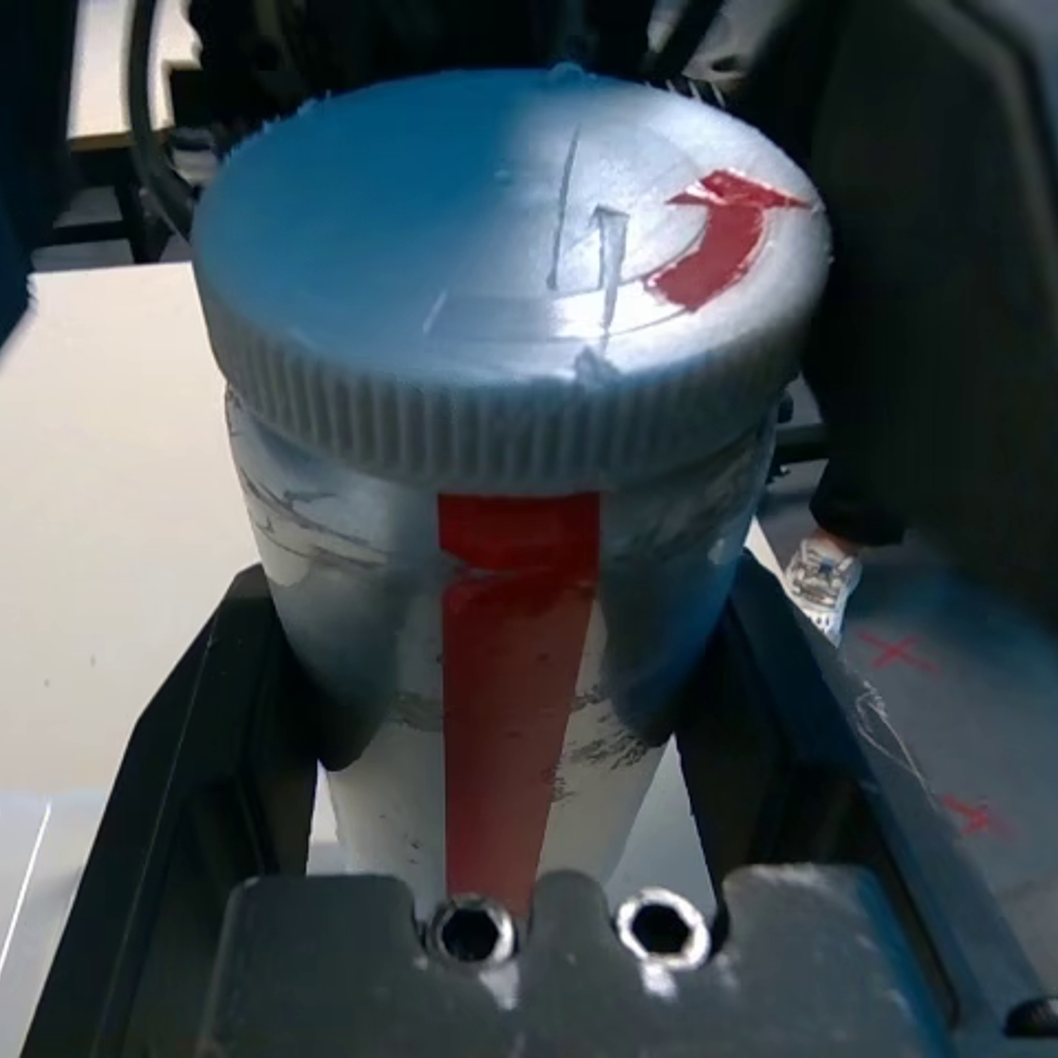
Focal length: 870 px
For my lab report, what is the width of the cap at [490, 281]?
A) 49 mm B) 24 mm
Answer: A)
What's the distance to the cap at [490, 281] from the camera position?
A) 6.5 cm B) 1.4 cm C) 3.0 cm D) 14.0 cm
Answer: A)
